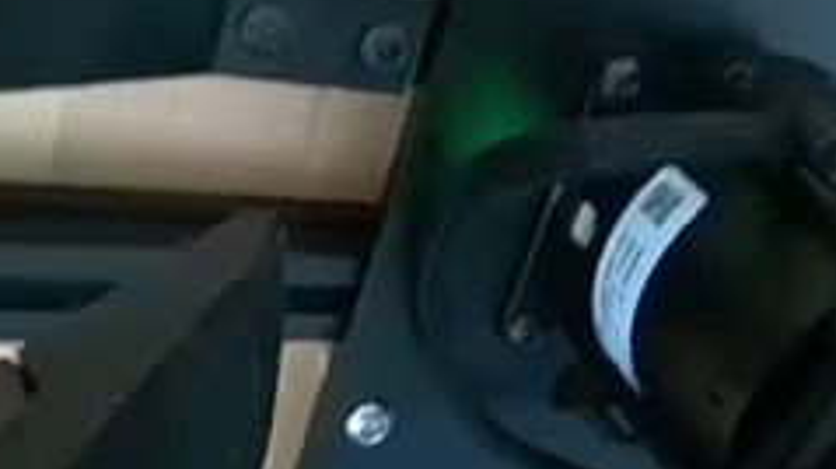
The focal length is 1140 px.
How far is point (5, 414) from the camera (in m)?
0.066
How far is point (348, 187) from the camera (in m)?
0.221
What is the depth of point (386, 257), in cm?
20.9
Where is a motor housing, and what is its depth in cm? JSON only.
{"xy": [655, 229], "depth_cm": 18.6}
